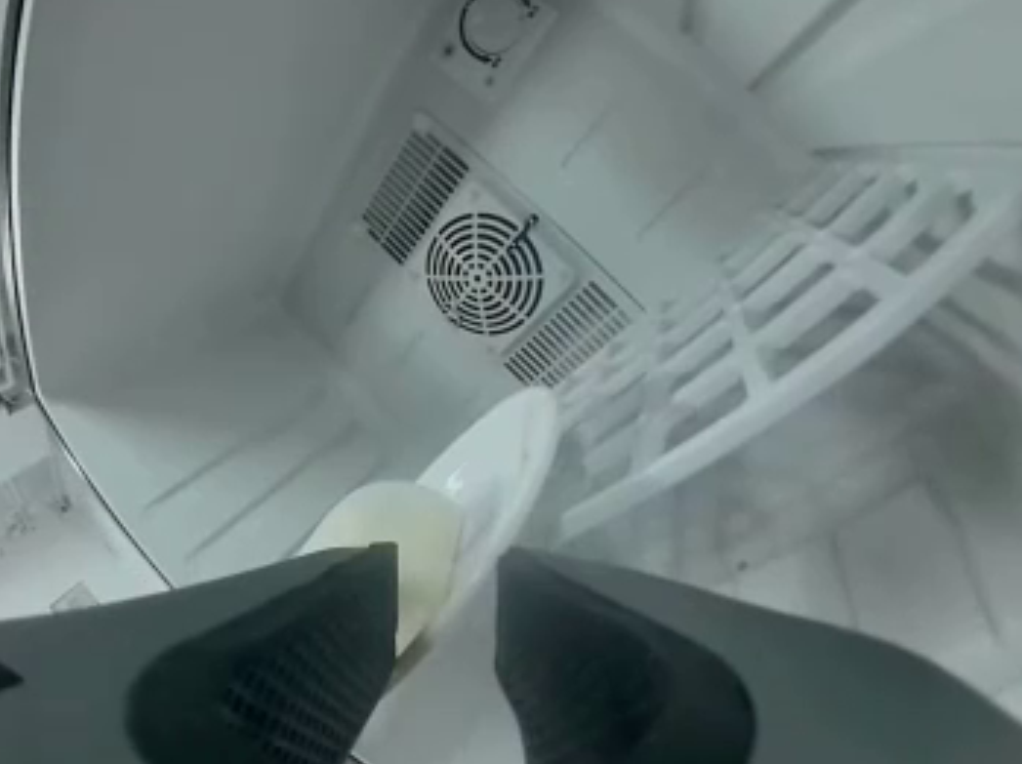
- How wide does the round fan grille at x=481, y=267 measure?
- approx. 3.0 inches
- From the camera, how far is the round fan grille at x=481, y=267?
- approx. 10.6 inches
